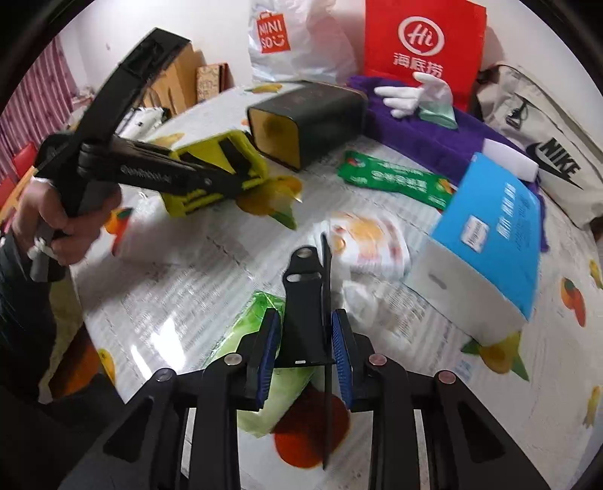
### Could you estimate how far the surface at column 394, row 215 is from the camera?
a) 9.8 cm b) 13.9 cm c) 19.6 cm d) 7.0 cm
c)

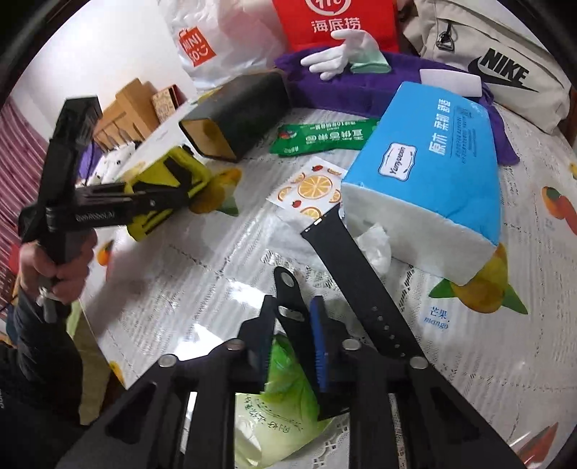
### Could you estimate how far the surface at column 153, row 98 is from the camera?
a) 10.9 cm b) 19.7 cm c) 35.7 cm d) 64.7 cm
d)

